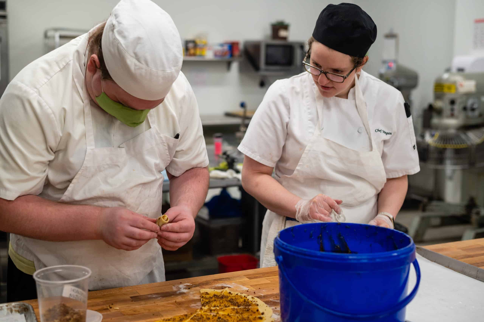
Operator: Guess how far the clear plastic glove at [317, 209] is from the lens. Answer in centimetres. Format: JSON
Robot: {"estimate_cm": 194.8}
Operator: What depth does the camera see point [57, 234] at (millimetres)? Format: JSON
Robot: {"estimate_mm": 1758}
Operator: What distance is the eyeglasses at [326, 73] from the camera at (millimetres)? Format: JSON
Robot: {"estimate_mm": 2046}
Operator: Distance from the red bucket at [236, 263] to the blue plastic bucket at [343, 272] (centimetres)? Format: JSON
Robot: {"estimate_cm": 185.8}
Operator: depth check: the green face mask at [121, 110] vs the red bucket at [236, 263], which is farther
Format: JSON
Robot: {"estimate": "red bucket"}
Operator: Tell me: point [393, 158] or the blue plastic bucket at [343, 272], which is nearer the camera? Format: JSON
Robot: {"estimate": "blue plastic bucket at [343, 272]"}
